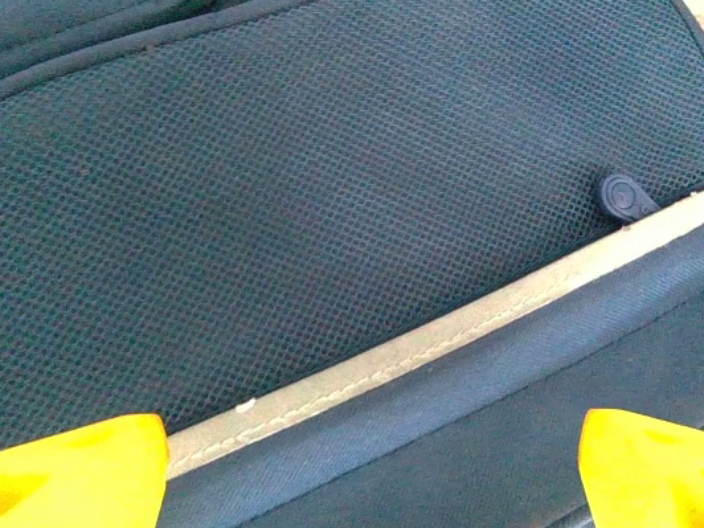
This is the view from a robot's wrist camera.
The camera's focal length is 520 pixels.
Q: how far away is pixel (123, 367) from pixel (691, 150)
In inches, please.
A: 7.2 in.
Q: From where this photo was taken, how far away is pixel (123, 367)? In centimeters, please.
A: 12.6 cm.
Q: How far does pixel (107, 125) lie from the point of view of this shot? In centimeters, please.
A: 13.2 cm.
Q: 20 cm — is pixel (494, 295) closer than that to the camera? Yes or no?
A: Yes.
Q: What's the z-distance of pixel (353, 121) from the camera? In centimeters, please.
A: 14.6 cm.
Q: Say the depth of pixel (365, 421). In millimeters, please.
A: 132 mm.
